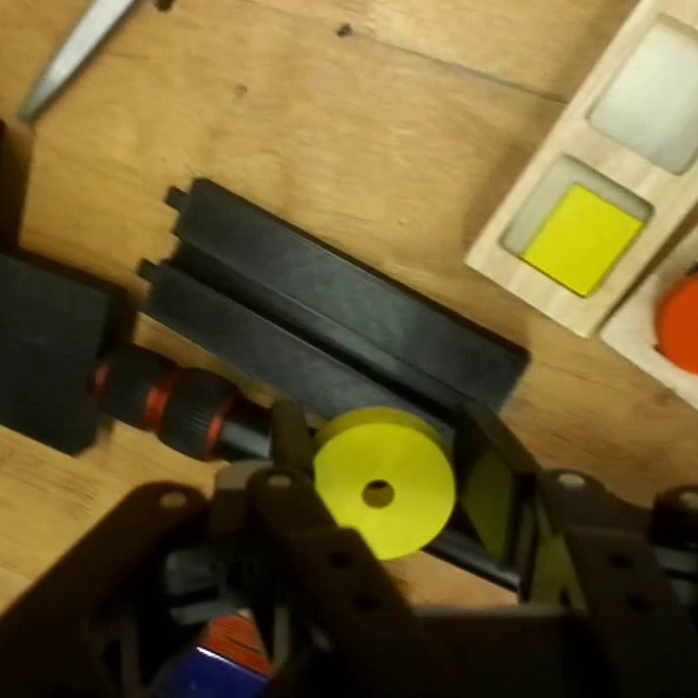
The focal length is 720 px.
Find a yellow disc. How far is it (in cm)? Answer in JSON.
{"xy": [383, 466], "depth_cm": 16.1}
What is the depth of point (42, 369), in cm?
32.9
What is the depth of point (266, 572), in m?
0.112
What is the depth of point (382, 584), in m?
0.092
